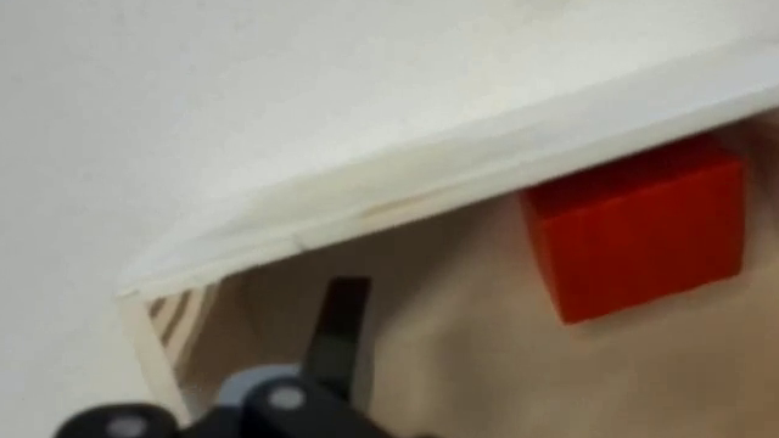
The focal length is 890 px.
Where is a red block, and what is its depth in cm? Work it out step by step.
Location: (645, 236)
Opposite edges: (538, 261), (745, 197)
Span in pixels = sqrt((745 - 538)^2 + (261 - 197)^2) = 217 px
Actual span: about 4.2 cm
Depth = focal length * actual span / span in pixels = 890 * 4.2 / 217 = 17.2 cm
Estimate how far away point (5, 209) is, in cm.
20.3
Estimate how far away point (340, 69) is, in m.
0.200
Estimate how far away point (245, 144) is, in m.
0.202
